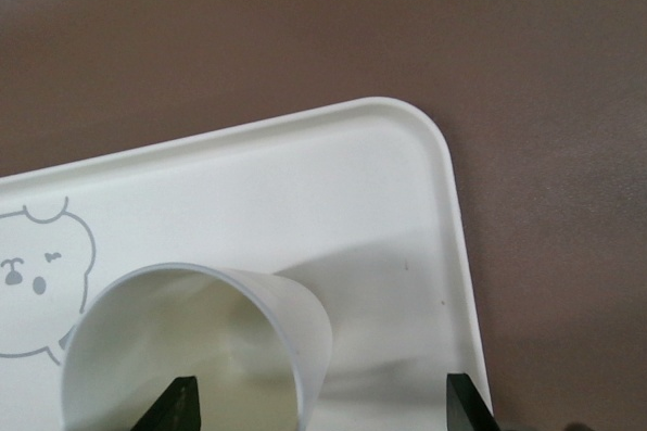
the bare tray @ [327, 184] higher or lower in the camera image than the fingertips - Higher
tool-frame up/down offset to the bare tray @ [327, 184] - 76 mm up
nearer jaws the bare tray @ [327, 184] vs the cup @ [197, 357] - The cup
